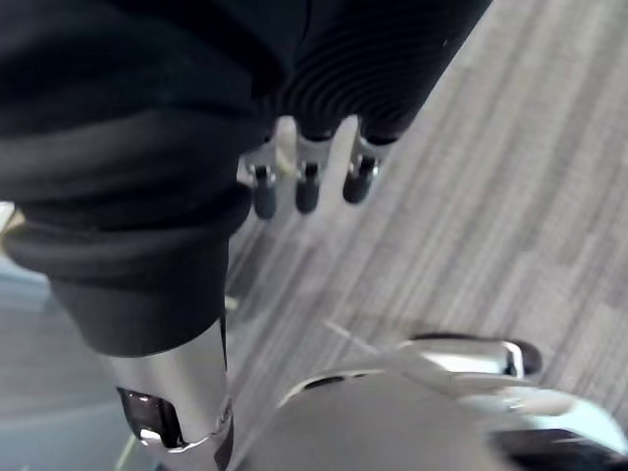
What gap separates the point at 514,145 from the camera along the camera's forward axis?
21.88 inches

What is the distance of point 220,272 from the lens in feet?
0.237

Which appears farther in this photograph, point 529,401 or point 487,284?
point 487,284

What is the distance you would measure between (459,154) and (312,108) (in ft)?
2.003

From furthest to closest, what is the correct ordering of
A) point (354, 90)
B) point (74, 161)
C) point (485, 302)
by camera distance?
point (485, 302) > point (354, 90) > point (74, 161)

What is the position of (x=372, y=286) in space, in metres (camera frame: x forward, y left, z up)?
(0.601, -0.135, -0.078)

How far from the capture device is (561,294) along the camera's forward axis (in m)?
0.487

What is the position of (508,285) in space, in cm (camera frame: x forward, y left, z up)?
(51.7, -35.3, -6.5)

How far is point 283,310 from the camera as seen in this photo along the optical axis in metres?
0.662

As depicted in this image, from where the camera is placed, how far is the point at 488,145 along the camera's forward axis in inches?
22.53

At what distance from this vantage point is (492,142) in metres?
0.571

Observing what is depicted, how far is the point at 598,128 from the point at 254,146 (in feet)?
2.351

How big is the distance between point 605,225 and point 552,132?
0.186 meters

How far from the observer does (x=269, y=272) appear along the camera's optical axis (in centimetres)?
69.5

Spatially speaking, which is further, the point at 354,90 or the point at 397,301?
the point at 397,301

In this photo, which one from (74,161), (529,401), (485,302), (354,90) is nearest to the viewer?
(74,161)

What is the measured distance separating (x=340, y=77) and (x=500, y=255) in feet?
1.896

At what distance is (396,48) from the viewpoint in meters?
0.060

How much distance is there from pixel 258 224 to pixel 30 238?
0.689 m

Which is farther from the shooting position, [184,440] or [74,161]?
[184,440]

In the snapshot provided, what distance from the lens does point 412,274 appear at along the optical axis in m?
0.578

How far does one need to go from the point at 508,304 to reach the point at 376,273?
9.07 inches

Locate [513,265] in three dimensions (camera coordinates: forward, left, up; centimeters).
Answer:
(52.0, -36.3, -3.1)
